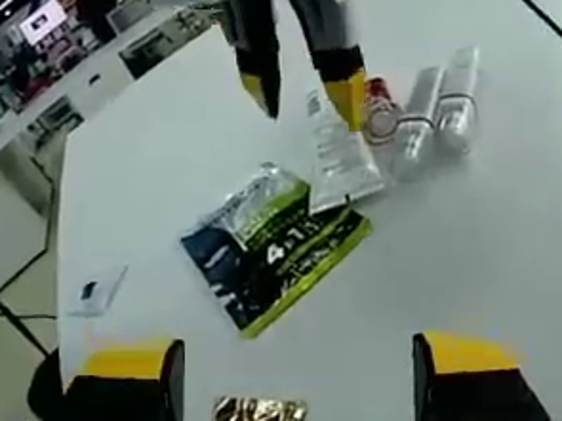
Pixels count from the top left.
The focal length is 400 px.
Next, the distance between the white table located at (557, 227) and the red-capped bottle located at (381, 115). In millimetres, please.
174 millimeters.
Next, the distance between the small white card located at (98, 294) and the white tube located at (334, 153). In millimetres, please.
259 millimeters.
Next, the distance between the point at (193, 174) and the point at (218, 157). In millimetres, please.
34 millimeters.
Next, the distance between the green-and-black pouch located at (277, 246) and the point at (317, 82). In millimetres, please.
254 millimeters.
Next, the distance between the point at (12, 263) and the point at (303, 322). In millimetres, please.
2942 millimeters.
